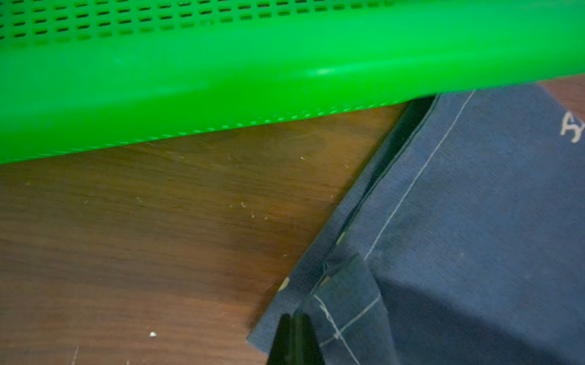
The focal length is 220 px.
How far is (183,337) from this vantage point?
12.0cm

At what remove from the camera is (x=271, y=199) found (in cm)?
13.0

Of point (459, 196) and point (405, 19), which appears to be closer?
point (405, 19)

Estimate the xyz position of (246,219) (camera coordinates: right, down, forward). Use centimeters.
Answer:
(-2.7, 2.1, 12.8)

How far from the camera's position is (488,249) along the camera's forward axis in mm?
124

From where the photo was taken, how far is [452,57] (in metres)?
0.065

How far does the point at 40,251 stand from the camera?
0.119 m

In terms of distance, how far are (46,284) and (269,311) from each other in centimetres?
12.3

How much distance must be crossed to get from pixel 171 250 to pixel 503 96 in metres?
0.213

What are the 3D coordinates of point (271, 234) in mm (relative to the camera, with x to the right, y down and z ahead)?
(-12, 29, 128)

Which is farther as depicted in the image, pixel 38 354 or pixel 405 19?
pixel 38 354

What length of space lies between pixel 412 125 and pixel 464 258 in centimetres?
7.7

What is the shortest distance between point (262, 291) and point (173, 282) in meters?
0.050

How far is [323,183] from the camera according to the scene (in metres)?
0.133

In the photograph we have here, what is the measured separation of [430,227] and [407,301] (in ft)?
0.134

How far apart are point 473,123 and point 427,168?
1.46 inches

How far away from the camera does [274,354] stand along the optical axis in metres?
0.066

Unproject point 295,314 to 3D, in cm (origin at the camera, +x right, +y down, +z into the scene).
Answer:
(0.1, 5.1, 8.9)

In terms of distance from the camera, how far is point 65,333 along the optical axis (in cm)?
11.6

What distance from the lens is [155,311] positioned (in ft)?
0.396
